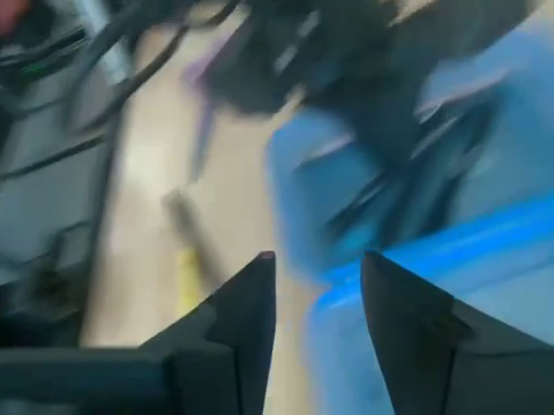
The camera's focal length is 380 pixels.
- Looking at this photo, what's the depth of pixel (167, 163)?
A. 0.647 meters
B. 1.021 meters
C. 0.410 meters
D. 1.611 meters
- C.
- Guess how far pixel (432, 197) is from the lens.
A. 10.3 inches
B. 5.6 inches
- A.
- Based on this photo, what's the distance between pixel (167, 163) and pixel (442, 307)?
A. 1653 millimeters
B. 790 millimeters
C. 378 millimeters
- C.
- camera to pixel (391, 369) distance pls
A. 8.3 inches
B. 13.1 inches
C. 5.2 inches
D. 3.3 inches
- D.
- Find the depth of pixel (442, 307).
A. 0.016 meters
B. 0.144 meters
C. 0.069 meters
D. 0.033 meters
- C.
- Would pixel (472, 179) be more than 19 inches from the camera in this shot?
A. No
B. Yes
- A.
